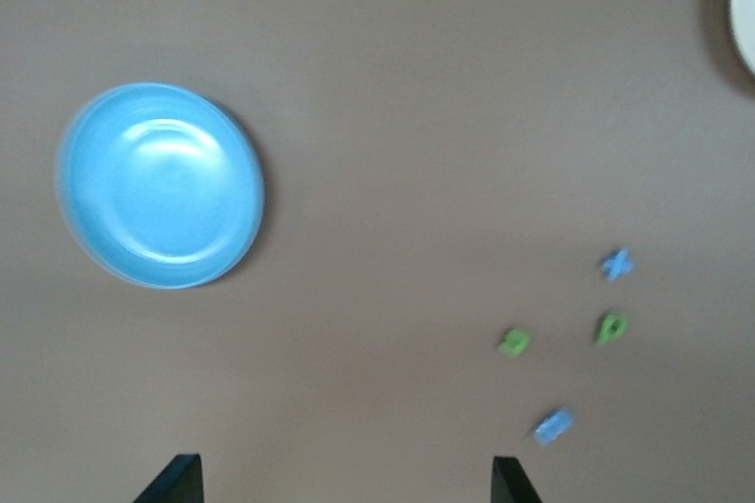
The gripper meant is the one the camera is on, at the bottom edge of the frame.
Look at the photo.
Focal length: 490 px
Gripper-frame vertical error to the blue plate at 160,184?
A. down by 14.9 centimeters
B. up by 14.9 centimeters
B. up by 14.9 centimeters
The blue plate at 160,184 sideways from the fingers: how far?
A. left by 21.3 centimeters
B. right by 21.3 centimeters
A. left by 21.3 centimeters
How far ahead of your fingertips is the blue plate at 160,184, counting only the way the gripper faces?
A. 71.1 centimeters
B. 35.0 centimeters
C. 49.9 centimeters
B. 35.0 centimeters
